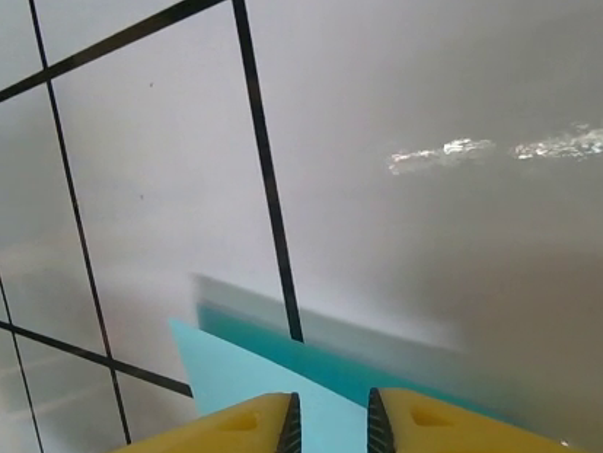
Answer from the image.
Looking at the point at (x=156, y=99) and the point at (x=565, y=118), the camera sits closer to the point at (x=565, y=118).
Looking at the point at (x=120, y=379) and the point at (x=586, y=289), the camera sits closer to the point at (x=586, y=289).
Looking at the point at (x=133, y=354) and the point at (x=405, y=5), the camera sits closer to the point at (x=405, y=5).
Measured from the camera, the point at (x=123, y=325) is 19 centimeters away.
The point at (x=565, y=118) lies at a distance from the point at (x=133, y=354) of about 16 centimeters.
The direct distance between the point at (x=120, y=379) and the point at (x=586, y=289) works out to 16 centimeters.
